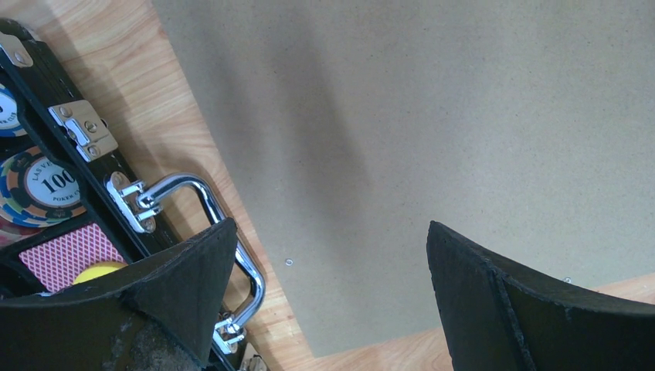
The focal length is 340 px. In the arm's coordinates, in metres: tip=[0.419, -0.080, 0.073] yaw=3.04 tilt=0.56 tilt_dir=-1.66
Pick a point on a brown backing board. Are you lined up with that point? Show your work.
Brown backing board: at (425, 116)
Where the gripper would land: (331, 185)
Offset right in the picture ≈ 0.053 m
Offset up in the picture ≈ 0.044 m
Picture right, in the arm's axes = (cos(yaw), sin(yaw)) = (cos(3.04), sin(3.04)) = (-0.995, 0.101)
Picture up, in the arm's axes = (-sin(yaw), cos(yaw)) = (-0.101, -0.995)
Move = offset right * picture right + offset up * picture up = 0.053 * (-0.995, 0.101) + 0.044 * (-0.101, -0.995) = (-0.057, -0.038) m
Target = tip + move = (0.419, -0.080) + (-0.057, -0.038) = (0.362, -0.118) m
Length of the move = sqrt((-0.057)^2 + (-0.038)^2) = 0.069 m
Lined up (within 0.02 m)? 0.069 >= 0.02, so no
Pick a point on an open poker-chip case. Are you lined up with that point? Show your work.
Open poker-chip case: at (54, 185)
Where the gripper would land: (331, 185)
Offset right in the picture ≈ -0.145 m
Offset up in the picture ≈ 0.008 m
Picture right, in the arm's axes = (cos(yaw), sin(yaw)) = (cos(3.04), sin(3.04)) = (-0.995, 0.101)
Picture up, in the arm's axes = (-sin(yaw), cos(yaw)) = (-0.101, -0.995)
Move = offset right * picture right + offset up * picture up = -0.145 * (-0.995, 0.101) + 0.008 * (-0.101, -0.995) = (0.143, -0.023) m
Target = tip + move = (0.419, -0.080) + (0.143, -0.023) = (0.562, -0.103) m
Length of the move = sqrt(0.143^2 + (-0.023)^2) = 0.145 m
Lined up (within 0.02 m)? 0.145 >= 0.02, so no
